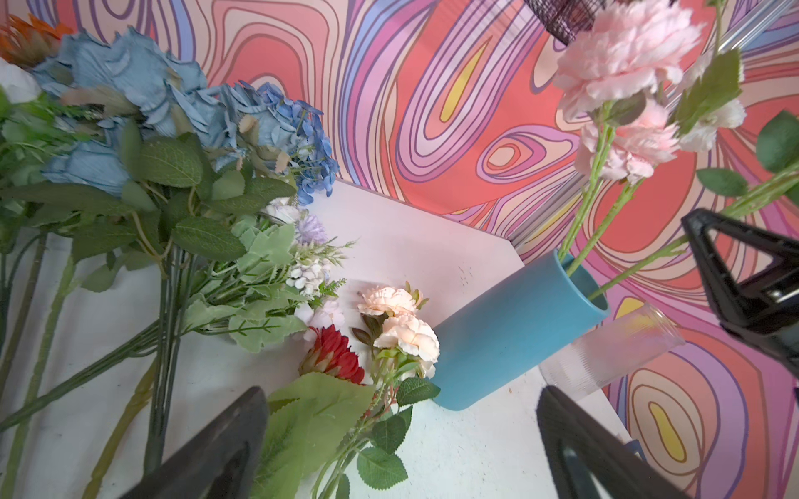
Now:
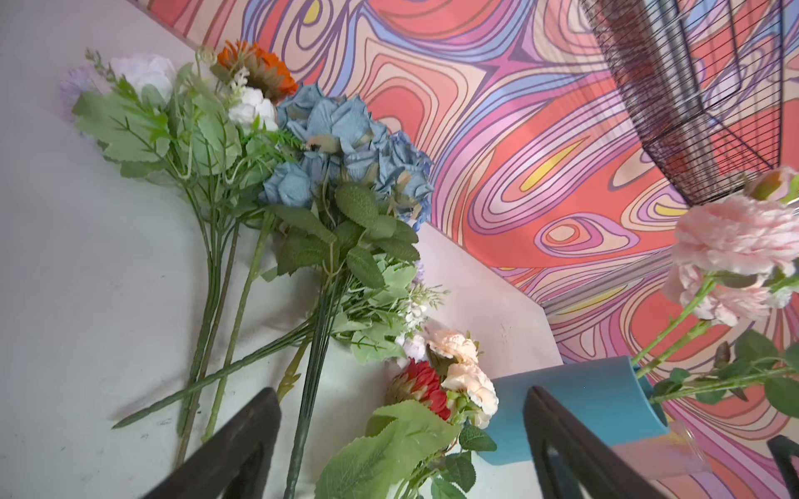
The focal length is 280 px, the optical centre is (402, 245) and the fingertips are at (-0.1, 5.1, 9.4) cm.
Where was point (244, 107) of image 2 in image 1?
out of view
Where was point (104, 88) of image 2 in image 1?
out of view
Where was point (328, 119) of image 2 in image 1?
[104, 68]
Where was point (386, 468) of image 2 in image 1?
[292, 458]
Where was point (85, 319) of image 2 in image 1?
out of view
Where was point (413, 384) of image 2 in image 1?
[319, 354]
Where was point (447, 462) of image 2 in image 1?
[376, 426]
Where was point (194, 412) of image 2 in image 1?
out of view
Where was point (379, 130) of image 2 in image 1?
[195, 73]
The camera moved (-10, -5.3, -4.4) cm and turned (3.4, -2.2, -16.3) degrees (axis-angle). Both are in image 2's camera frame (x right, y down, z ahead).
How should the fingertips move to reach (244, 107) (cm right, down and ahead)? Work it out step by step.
Match in image 1: out of view, so can't triangulate
Depth ≈ 24.5 cm
Right of the camera ≈ -13.9 cm
Down from the camera ≈ -11.3 cm
Offset = (right, down, depth) - fingertips = (-13.9, -11.3, 24.5) - (-0.1, 5.1, 9.4) = (-13.8, -16.4, 15.1) cm
Would closing now pinch that exact spot? no
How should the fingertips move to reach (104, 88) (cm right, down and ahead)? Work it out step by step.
Match in image 1: out of view, so can't triangulate
Depth ≈ 18.3 cm
Right of the camera ≈ -19.6 cm
Down from the camera ≈ -9.6 cm
Offset = (right, down, depth) - fingertips = (-19.6, -9.6, 18.3) - (-0.1, 5.1, 9.4) = (-19.5, -14.7, 8.9) cm
Would closing now pinch that exact spot? no
